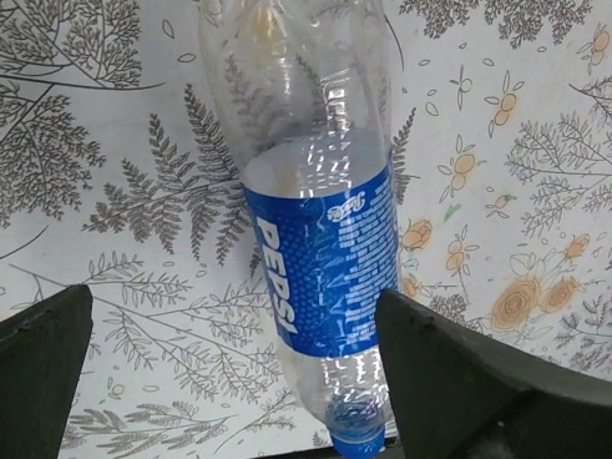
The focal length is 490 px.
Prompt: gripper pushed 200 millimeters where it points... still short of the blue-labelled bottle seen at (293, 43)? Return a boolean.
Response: false

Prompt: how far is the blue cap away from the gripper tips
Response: 152 millimeters

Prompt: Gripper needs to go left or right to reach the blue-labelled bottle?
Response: right

